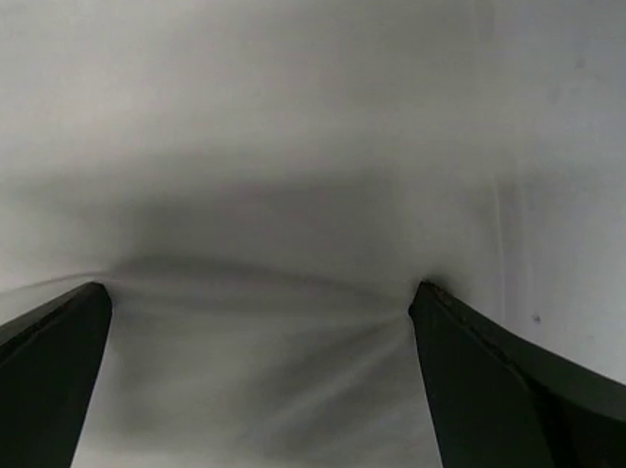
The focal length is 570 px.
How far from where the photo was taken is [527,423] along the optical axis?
3.34 inches

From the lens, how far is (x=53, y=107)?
13.1 cm

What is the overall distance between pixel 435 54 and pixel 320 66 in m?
0.026

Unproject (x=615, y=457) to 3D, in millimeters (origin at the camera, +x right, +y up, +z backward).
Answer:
(33, -24, -63)

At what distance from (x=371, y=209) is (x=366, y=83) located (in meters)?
0.030

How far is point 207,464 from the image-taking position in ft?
0.567

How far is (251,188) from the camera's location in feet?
0.458

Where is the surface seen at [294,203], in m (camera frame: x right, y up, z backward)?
(-0.005, 0.008, -0.141)

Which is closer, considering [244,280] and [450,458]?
[450,458]

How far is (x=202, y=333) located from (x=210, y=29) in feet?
0.258

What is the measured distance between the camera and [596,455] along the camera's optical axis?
0.219 feet

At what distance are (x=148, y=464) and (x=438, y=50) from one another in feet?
0.471

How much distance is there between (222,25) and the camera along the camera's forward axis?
12.5 centimetres

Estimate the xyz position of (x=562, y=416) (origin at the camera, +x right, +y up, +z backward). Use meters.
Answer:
(0.032, -0.024, -0.075)

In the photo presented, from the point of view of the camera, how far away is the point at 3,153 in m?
0.135

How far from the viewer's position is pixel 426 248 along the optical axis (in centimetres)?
14.7

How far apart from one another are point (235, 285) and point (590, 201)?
0.298 ft

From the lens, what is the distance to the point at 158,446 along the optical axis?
17.0 centimetres

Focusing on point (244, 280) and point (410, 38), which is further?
point (244, 280)

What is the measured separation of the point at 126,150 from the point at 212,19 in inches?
1.46
